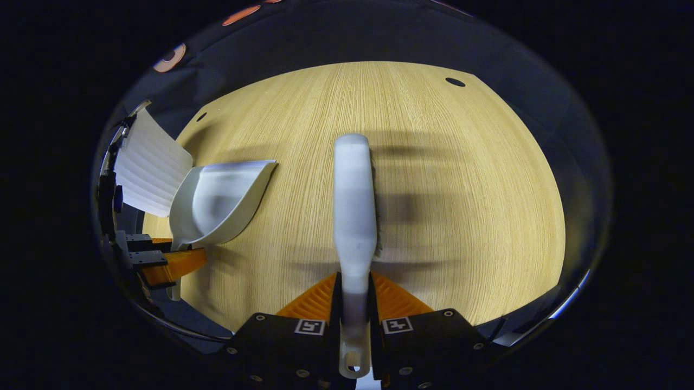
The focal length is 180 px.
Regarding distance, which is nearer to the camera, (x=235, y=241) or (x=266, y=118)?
(x=235, y=241)

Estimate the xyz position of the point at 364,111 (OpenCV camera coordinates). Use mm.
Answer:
(25, -151, 232)

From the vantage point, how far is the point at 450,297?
129mm

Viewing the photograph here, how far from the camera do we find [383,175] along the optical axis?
189 mm

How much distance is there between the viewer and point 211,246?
184 mm

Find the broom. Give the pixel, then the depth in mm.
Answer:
(354, 206), 125 mm

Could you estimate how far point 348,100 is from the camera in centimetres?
24.9

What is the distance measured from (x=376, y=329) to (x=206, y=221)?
271 mm

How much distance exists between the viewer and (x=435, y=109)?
0.221 m

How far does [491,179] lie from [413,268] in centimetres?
16.4

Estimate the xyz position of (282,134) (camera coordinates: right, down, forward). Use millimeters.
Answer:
(-101, -113, 236)

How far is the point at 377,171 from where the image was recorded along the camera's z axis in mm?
192

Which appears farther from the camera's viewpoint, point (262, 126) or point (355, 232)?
point (262, 126)

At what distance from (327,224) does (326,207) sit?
2.1 cm

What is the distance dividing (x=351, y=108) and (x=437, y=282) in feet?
0.951

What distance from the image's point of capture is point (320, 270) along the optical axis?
6.27 inches

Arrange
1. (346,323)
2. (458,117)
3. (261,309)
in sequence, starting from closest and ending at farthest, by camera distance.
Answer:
1. (346,323)
2. (261,309)
3. (458,117)

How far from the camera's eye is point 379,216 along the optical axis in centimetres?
17.3
